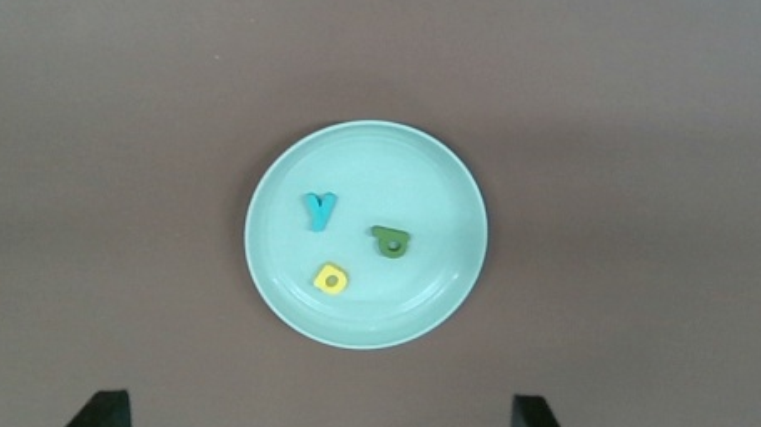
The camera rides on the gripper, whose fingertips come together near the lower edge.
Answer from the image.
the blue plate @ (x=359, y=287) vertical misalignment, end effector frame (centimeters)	8.4 down
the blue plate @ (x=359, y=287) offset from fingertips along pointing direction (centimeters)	39.0
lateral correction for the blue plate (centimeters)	0.6 to the right
